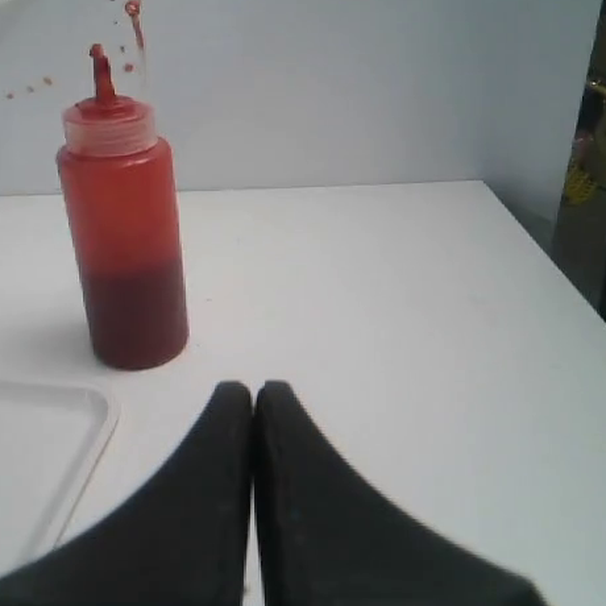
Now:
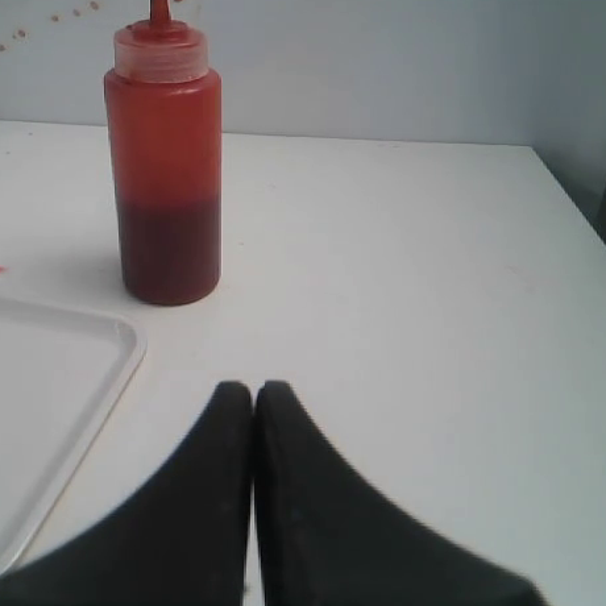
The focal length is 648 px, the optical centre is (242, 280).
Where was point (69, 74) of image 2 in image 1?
[28, 147]
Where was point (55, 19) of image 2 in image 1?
[10, 96]
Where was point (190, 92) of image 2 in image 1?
[140, 163]
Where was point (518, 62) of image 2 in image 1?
[459, 102]
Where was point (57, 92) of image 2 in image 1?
[18, 166]
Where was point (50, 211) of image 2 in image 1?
[17, 284]
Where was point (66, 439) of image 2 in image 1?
[42, 517]
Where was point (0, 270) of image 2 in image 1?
out of view
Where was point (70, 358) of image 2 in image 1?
[42, 433]
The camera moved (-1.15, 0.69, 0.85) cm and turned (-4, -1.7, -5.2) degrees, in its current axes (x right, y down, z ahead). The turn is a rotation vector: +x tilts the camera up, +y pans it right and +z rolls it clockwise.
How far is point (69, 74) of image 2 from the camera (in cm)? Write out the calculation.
In image 1: (28, 147)
Lens distortion: small
Corrected for the turn = (28, 147) rotated by (4, 1.7, 5.2) degrees = (61, 82)
Shift in x = 61 − 69 = -8 px, too small to triangulate
Depth ≈ 69.9 cm
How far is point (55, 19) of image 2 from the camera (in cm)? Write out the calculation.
In image 1: (10, 96)
Lens distortion: small
Corrected for the turn = (10, 96) rotated by (4, 1.7, 5.2) degrees = (46, 28)
Shift in x = 46 − 55 = -9 px, too small to triangulate
Depth ≈ 66.3 cm
